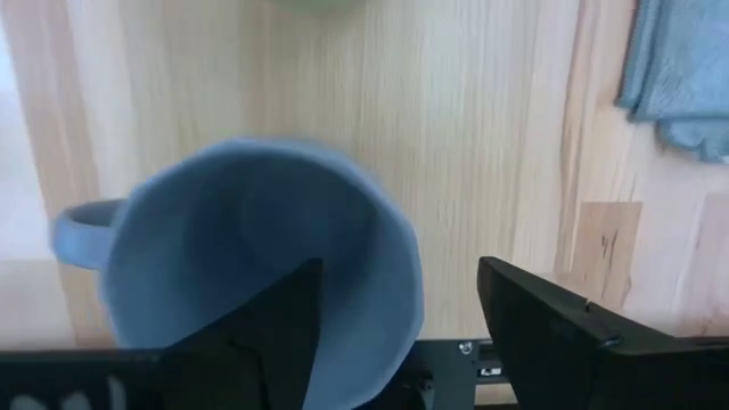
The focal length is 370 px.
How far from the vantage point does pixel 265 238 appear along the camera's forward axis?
0.648 feet

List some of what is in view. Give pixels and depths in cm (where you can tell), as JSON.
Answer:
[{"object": "blue-grey mug", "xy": [246, 256], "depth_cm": 18.9}, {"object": "wall", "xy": [401, 289]}, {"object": "handle", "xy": [79, 232]}]

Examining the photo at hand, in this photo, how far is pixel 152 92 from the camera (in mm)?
182

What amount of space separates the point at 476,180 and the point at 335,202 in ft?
0.249

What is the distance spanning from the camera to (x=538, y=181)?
246mm

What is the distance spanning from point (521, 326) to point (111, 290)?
105mm

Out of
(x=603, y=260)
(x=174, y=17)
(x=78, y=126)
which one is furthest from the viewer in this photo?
(x=603, y=260)

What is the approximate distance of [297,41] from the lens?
0.583 feet

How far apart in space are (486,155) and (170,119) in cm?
16.3

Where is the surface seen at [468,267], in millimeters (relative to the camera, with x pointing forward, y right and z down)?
(208, 58, 34)

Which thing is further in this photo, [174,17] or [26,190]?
[26,190]

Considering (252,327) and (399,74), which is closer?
(252,327)

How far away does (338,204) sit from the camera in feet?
0.639

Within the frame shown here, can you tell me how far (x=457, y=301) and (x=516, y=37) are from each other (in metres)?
0.144

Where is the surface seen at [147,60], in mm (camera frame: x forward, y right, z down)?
(178, -106, -71)

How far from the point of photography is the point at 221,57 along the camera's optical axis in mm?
179

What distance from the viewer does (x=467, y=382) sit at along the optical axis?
262mm

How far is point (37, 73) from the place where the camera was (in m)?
0.218
